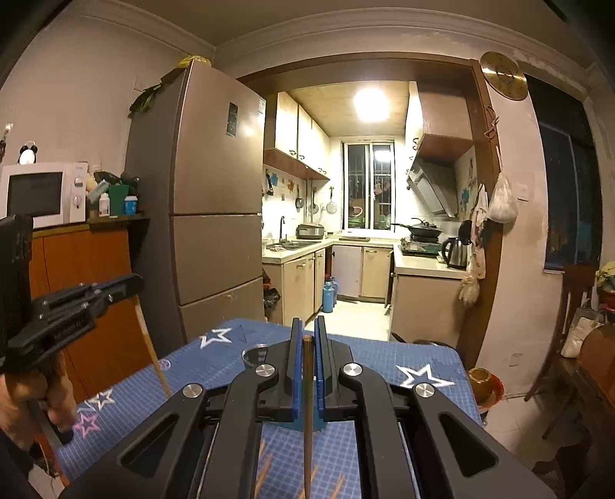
the surface at (x=483, y=233) to the fridge seen at (x=215, y=215) dist ... 138 cm
the fridge seen at (x=215, y=215) depth (from camera) ... 95 cm
closest to lens, the surface at (x=281, y=444) or the surface at (x=496, y=225) ... the surface at (x=281, y=444)
camera range to the surface at (x=379, y=116) ... 231 cm
the surface at (x=313, y=132) depth ... 253 cm
